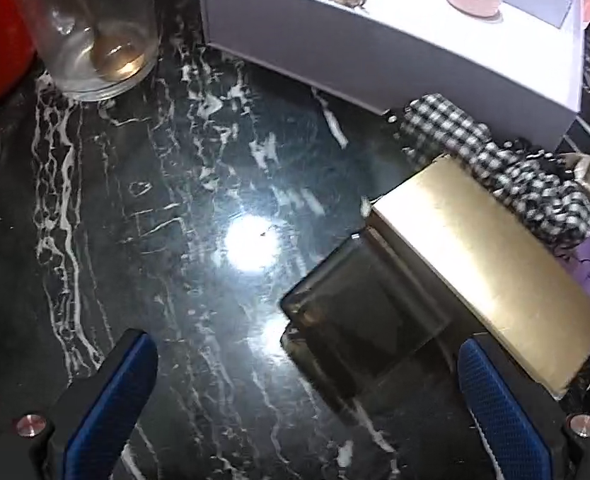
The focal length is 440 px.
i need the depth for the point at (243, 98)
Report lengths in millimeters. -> 239
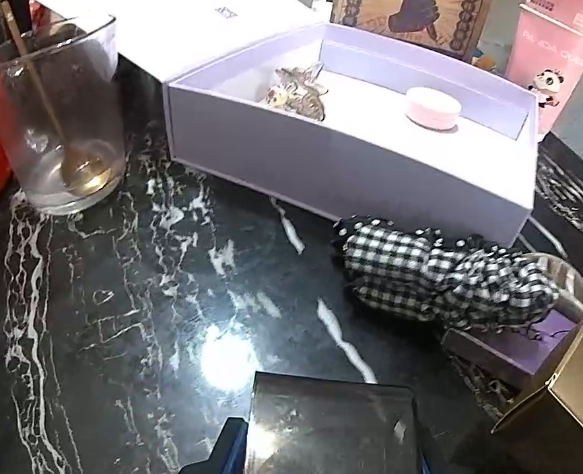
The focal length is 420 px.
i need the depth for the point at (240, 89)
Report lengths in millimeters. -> 317
